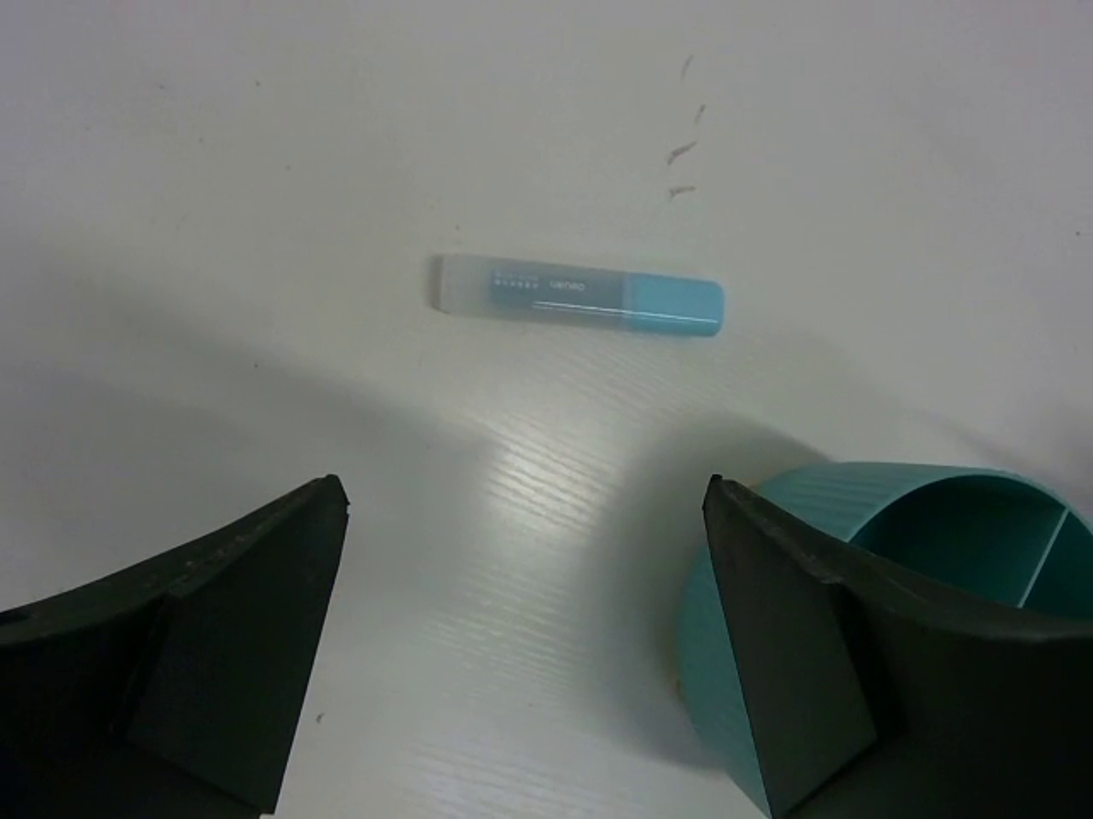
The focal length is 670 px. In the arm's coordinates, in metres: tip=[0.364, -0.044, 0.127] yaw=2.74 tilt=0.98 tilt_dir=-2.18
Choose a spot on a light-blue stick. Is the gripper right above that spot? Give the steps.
Light-blue stick: at (579, 296)
Spot straight below the gripper: (444, 481)
Error right in the picture: about 0.050 m
Error up in the picture: about 0.072 m
Picture right, in the arm's axes = (cos(yaw), sin(yaw)) = (cos(2.74), sin(2.74)) = (-0.920, 0.391)
Picture up, in the arm's axes = (-sin(yaw), cos(yaw)) = (-0.391, -0.920)
Move = error right * picture right + error up * picture up = 0.050 * (-0.920, 0.391) + 0.072 * (-0.391, -0.920) = (-0.074, -0.047) m
Goal = tip + move = (0.364, -0.044) + (-0.074, -0.047) = (0.290, -0.091) m
Distance to move = sqrt((-0.074)^2 + (-0.047)^2) = 0.088 m
Lined up (within 0.02 m)? 0.088 >= 0.02, so no
